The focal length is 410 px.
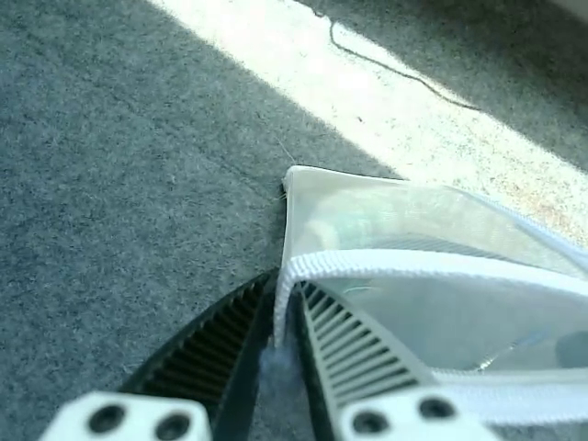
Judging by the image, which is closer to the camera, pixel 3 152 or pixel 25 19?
pixel 3 152

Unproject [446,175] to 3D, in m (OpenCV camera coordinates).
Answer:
(0.121, -0.036, 0.328)

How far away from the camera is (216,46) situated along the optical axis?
340 millimetres

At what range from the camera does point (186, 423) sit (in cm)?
7.3

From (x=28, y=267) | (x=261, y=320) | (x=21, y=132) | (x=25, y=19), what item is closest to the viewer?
(x=261, y=320)

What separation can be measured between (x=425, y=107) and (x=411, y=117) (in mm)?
16

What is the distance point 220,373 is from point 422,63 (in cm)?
33.6

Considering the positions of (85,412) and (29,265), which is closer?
(85,412)

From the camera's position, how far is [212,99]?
1.070 ft

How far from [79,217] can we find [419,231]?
23.5 centimetres

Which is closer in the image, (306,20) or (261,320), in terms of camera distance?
(261,320)

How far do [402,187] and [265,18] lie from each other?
184 millimetres

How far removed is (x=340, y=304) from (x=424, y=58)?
30.8cm

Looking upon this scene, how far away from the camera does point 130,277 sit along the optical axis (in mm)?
283

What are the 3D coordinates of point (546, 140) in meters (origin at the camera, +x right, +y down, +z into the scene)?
(0.209, -0.067, 0.346)

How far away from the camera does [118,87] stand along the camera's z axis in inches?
12.61

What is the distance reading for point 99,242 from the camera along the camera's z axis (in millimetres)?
288

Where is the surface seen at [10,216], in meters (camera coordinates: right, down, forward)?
(-0.195, -0.003, 0.286)

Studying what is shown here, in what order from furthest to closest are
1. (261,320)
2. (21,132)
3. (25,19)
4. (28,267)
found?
(25,19), (21,132), (28,267), (261,320)

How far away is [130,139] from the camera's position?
0.310 m

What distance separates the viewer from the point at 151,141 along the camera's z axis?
0.311 m

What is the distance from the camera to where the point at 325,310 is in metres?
0.112

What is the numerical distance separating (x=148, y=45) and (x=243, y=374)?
0.312m
